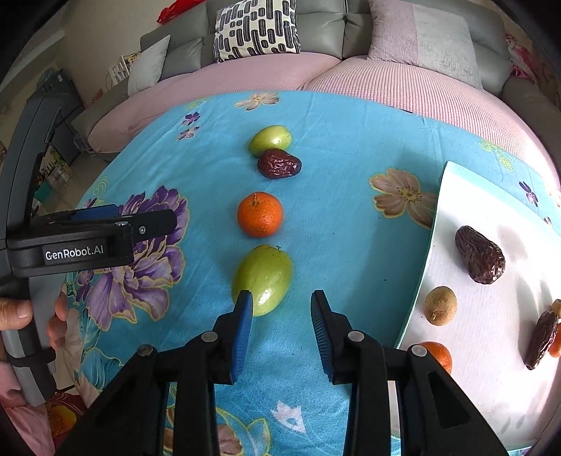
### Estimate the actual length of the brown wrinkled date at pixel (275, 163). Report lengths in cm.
4.4 centimetres.

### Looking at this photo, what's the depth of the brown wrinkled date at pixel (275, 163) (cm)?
20.4 centimetres.

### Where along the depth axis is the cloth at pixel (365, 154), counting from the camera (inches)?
8.6 inches.

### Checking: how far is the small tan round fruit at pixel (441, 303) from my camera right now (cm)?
10.5 centimetres.

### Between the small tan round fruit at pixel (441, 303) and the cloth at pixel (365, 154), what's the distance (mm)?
180 millimetres.

